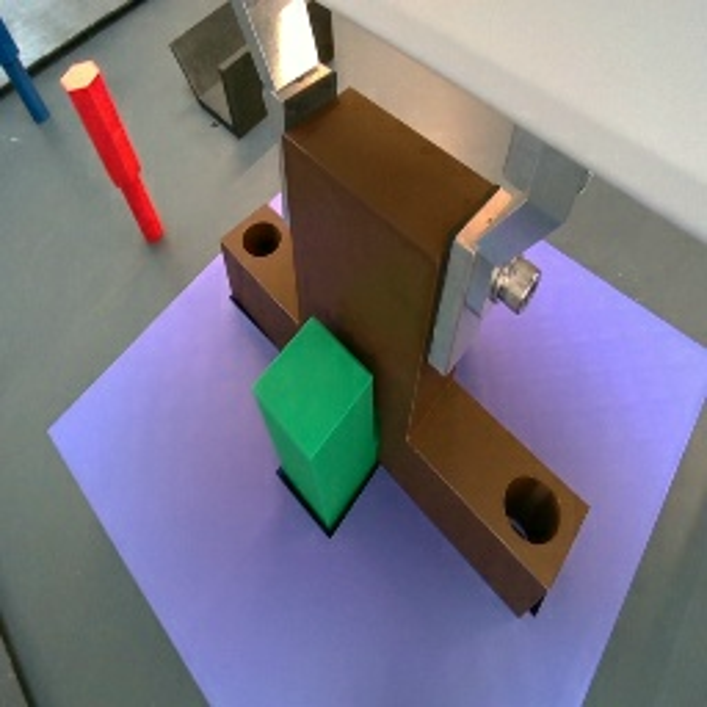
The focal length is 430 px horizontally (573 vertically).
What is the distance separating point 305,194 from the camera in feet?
0.477

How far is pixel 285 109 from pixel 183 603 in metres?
0.146

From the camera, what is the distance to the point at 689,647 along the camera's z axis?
0.202 meters

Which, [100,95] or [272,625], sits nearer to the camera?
[272,625]

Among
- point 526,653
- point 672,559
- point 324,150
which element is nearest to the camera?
point 324,150

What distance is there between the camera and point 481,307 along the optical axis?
0.372ft

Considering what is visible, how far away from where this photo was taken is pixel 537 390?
202mm

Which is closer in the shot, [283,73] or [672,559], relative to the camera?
[283,73]

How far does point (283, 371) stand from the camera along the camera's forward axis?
5.85 inches

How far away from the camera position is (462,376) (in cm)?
20.7

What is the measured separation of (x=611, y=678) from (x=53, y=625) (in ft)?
0.914

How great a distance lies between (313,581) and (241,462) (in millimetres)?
52

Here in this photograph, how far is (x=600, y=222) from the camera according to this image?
310 mm

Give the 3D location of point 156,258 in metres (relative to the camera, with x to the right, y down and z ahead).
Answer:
(-0.143, -0.056, 0.326)

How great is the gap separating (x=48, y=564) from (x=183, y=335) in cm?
12.5

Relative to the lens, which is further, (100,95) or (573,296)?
(100,95)

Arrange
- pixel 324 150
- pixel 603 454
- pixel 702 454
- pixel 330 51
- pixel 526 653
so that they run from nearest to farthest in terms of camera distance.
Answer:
pixel 324 150, pixel 526 653, pixel 603 454, pixel 702 454, pixel 330 51

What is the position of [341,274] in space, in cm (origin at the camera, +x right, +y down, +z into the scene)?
(-0.1, -2.1, 15.0)

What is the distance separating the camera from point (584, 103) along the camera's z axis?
0.060 meters

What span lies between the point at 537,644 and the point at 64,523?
0.818 feet

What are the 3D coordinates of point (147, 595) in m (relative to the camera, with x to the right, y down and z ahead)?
(-0.081, 0.073, 0.176)

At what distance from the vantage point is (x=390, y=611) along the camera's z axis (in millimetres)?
167

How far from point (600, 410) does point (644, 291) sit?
131 mm
